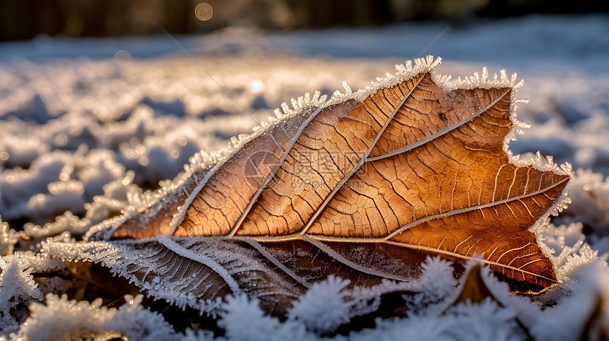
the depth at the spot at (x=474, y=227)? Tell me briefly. Depth: 0.098 m.
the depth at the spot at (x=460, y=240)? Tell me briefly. Depth: 0.099 m.
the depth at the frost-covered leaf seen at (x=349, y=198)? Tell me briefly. Depth: 0.102 m.
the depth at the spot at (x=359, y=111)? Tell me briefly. Depth: 0.098 m.
